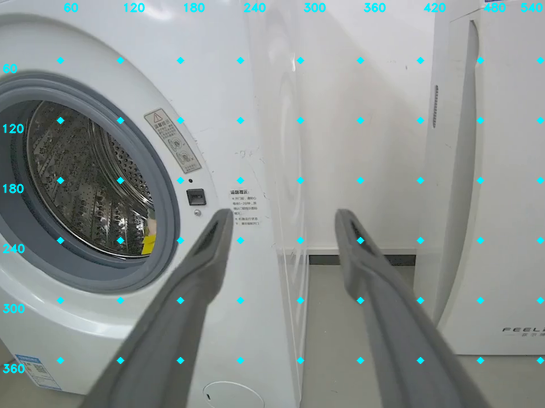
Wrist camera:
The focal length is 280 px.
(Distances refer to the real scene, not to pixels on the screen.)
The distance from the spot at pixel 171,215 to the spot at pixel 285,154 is 0.207 m.
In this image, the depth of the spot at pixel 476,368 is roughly 0.576 m.
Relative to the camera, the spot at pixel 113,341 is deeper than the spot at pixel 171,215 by 0.107 m.
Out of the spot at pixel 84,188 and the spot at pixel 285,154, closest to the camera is the spot at pixel 285,154.
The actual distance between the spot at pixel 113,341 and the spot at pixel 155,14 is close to 0.509 m.
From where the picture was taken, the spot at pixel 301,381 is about 0.559 m away.
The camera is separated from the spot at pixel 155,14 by 0.267 m.
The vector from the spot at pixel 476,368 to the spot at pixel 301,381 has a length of 0.379 m.
